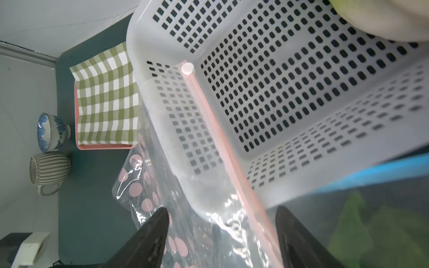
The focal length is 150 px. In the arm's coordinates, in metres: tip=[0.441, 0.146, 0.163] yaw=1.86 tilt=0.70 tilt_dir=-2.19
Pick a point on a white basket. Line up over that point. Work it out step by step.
White basket: at (278, 92)
Going straight down, the gripper lands at: (264, 174)
Offset right in the image ≈ 0.022 m
Offset up in the image ≈ 0.109 m
Image right, in the arm's axes = (cos(yaw), sin(yaw)) = (cos(1.86), sin(1.86)) = (-0.285, 0.958)
Image up, in the arm's axes = (-sin(yaw), cos(yaw)) = (-0.958, -0.285)
Move = offset right × image right + offset up × image up = 0.022 × (-0.285, 0.958) + 0.109 × (-0.958, -0.285) = (-0.111, -0.010) m
New position = tip + move = (0.441, 0.146) + (-0.111, -0.010) = (0.330, 0.136) m
Distance to move = √((-0.111)² + (-0.010)²) = 0.111 m
Lined up already (within 0.02 m)? 0.111 ≥ 0.02, so no
